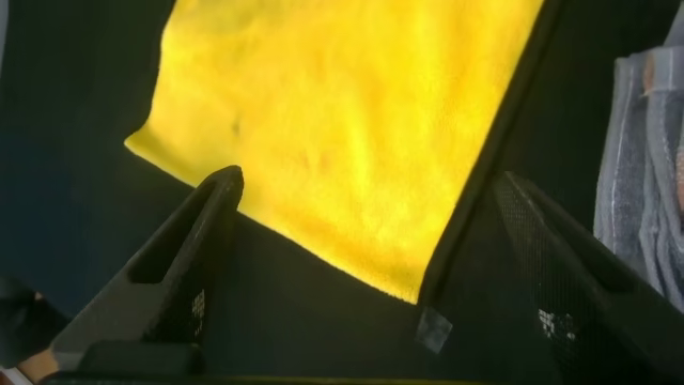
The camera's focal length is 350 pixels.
What's the depth of point (665, 78) in this frame?
(A) 0.149 meters
(B) 0.082 meters
(A) 0.149 meters
What distance separates point (544, 135) from the camera?
(A) 0.196 meters
(B) 0.124 meters
(A) 0.196 meters
What's the camera depth reading for point (372, 318)?
(A) 0.139 meters
(B) 0.746 meters
(C) 0.427 meters
(D) 0.244 meters
(D) 0.244 meters
What is the distance between point (135, 55) and point (665, 78), measured point to point?
(A) 0.830 meters
(B) 0.398 meters
(C) 0.575 meters
(B) 0.398 meters
